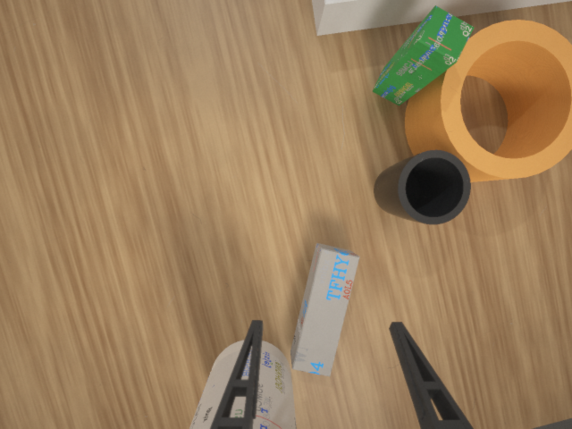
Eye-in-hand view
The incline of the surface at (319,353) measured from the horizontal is 0°.
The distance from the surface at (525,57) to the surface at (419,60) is 92 mm.
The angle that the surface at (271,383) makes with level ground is 90°.
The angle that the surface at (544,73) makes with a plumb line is 0°.
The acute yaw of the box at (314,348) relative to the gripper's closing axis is 78°.
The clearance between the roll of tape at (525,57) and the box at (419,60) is 5 mm.
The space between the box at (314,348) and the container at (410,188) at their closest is 41 mm.
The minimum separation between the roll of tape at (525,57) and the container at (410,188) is 5 mm.
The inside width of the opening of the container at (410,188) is 39 mm.
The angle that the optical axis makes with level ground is 86°.
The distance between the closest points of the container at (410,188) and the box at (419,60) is 45 mm.
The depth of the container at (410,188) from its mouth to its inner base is 47 mm.
